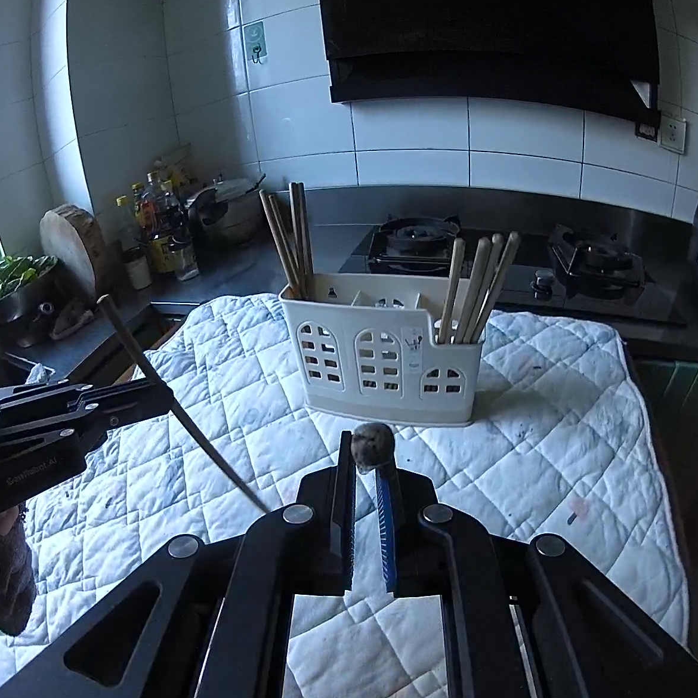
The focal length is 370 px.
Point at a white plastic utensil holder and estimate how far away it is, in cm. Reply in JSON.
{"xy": [369, 356], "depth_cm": 35.3}
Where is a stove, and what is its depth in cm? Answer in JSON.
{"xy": [565, 269], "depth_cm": 71.8}
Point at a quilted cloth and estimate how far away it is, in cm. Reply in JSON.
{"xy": [555, 453], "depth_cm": 33.5}
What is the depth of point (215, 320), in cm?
62.5
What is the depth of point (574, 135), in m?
0.751
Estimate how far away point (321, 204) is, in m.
1.076
